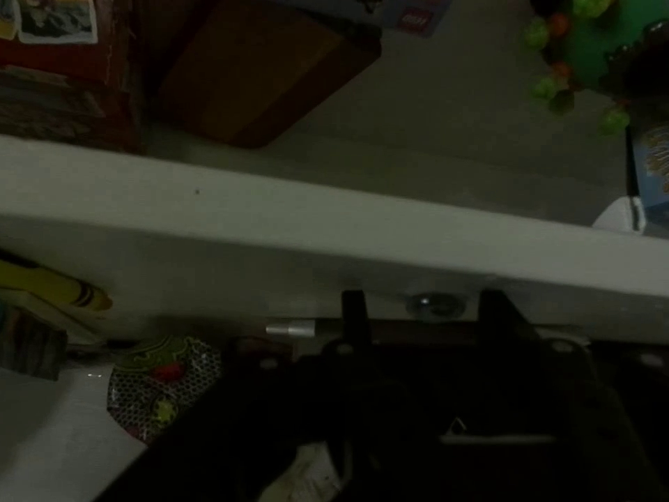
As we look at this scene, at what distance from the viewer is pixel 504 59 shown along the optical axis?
1.494 feet

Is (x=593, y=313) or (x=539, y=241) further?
(x=593, y=313)

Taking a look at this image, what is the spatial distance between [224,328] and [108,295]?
0.251 feet

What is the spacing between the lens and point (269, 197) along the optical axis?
0.455 feet

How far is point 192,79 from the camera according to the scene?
18.58 inches

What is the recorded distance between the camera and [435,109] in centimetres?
52.3

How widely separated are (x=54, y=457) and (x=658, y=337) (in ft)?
1.55

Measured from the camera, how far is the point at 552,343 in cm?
12.8

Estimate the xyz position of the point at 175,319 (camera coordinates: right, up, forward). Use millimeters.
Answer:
(-76, -33, 244)

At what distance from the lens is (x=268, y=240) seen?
135mm

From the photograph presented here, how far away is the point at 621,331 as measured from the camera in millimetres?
223

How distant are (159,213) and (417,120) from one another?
45.4 centimetres

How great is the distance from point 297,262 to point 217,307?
8.0 cm

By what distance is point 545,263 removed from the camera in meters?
0.15

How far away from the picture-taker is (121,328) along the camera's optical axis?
28.0 centimetres

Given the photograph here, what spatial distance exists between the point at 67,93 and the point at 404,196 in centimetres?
37.8

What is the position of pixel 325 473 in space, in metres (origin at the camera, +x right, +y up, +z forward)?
(-0.005, -0.115, 0.263)

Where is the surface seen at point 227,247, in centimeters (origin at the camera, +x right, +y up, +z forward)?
(-2.9, 0.1, 13.7)

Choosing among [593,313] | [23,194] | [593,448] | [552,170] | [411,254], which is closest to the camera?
[593,448]

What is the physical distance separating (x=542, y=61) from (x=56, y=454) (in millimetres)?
556

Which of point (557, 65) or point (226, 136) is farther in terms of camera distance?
point (226, 136)

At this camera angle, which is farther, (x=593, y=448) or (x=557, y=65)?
(x=557, y=65)

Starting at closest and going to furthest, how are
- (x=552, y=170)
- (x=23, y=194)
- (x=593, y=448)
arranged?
(x=593, y=448) < (x=23, y=194) < (x=552, y=170)
